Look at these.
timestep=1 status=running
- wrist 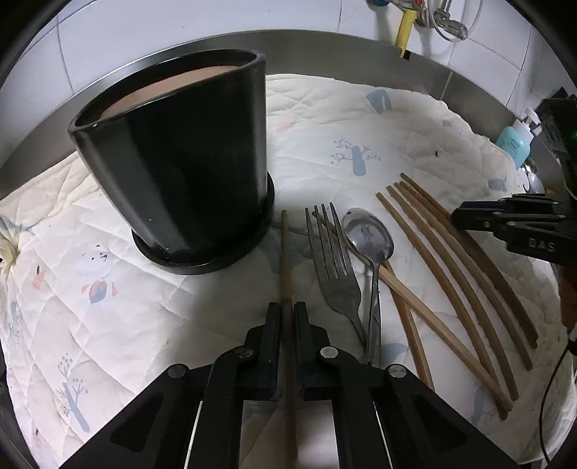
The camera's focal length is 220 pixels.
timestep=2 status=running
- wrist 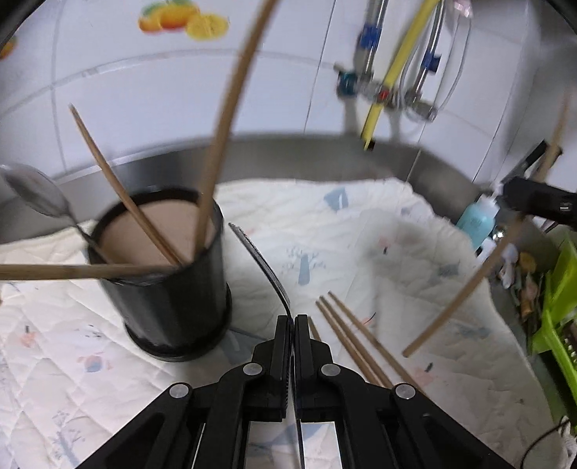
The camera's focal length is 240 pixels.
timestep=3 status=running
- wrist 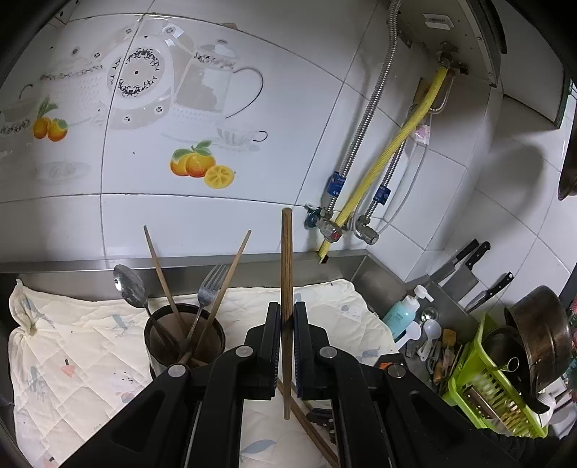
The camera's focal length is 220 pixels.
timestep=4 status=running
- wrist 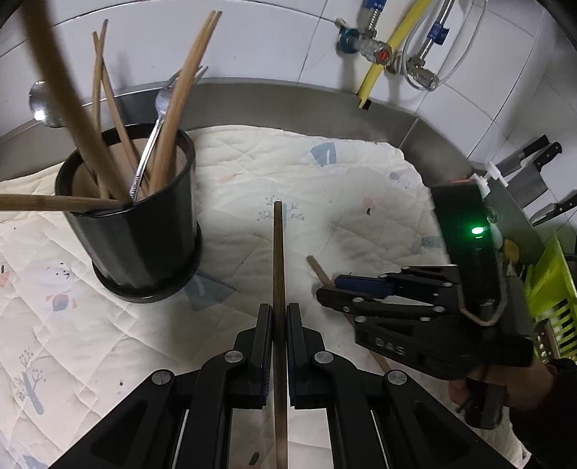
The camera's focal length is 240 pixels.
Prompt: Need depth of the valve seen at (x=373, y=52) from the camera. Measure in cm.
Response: 21.9 cm

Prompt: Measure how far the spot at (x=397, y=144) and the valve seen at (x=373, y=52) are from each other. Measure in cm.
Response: 29.7 cm

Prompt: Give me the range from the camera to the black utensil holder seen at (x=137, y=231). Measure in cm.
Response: 11.7 cm

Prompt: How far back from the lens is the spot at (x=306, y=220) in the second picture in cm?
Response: 35.0 cm

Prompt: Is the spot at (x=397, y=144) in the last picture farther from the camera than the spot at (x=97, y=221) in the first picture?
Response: yes

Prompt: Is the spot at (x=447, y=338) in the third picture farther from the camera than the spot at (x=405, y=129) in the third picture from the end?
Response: yes

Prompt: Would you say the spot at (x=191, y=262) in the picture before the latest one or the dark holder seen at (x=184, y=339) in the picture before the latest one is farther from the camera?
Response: the spot at (x=191, y=262) in the picture before the latest one

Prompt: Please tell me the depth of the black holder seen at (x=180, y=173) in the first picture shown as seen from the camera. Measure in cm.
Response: 7.6 cm

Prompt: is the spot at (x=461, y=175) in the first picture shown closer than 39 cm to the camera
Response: yes

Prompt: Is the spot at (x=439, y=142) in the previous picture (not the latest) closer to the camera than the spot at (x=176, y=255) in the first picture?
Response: no

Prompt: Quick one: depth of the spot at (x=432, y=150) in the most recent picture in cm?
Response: 42.9 cm

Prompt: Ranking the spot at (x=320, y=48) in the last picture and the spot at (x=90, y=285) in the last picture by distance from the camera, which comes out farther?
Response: the spot at (x=320, y=48) in the last picture

